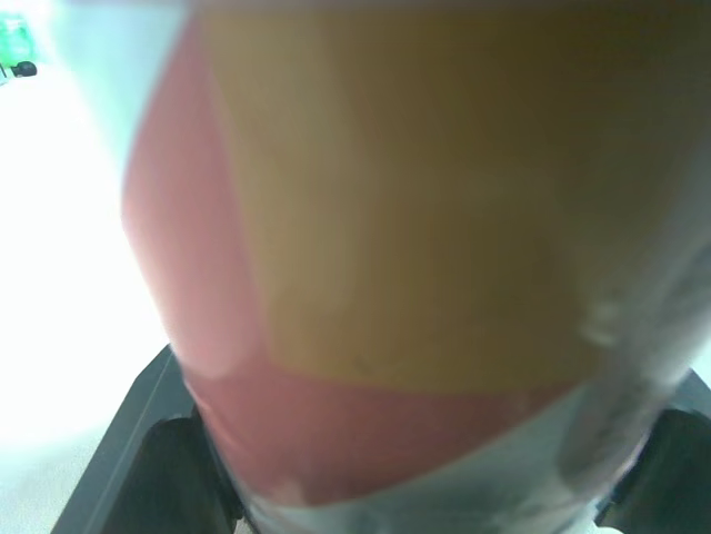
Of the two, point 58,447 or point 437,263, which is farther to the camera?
point 58,447

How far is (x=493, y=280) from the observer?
4.6 cm

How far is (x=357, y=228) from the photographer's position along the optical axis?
0.047 metres

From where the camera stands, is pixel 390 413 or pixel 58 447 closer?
pixel 390 413

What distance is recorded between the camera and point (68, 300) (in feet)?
0.514

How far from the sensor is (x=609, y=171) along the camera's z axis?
1.73 inches

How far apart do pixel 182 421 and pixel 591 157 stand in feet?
0.199

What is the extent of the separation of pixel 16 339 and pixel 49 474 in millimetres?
59

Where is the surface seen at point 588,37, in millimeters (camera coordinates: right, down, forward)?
(22, -21, 41)

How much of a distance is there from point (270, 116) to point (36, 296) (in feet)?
0.524

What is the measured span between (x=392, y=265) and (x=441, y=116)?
0.052ft

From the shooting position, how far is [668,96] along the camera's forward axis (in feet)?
0.138

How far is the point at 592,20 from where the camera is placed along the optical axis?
0.040 metres

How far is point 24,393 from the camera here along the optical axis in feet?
0.397

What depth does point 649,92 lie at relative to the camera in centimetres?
4.2

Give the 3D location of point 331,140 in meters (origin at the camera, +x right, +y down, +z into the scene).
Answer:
(-0.003, -0.013, 0.046)

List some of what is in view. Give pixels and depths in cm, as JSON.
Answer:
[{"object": "tube", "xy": [389, 256], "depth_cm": 4.7}]

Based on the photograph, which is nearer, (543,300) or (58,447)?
(543,300)
